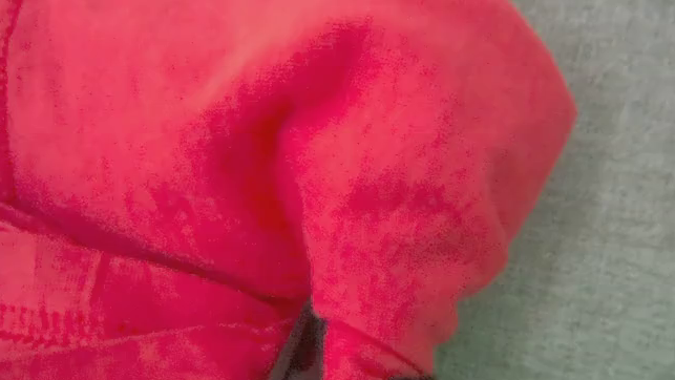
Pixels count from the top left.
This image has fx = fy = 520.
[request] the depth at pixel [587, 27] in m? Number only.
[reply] 0.105
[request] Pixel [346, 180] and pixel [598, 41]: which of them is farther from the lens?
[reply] pixel [598, 41]
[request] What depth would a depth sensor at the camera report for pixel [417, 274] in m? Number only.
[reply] 0.073
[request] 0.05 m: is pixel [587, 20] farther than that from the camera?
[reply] Yep
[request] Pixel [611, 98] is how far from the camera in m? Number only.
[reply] 0.099
